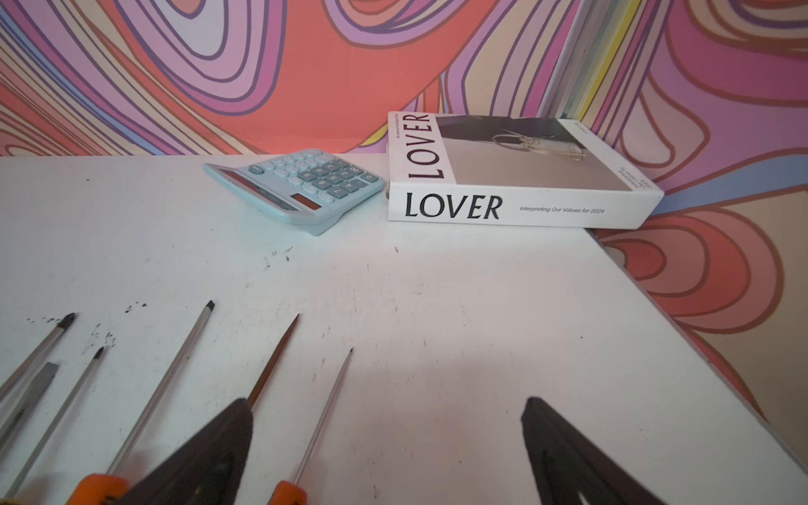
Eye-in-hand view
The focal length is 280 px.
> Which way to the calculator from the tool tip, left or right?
Left
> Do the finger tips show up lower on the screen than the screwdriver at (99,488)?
No
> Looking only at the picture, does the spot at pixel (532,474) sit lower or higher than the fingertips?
Lower
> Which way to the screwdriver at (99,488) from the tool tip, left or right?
Left
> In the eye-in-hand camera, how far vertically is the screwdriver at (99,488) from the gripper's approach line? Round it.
Down by 5cm
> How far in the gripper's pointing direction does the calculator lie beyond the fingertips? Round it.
22cm
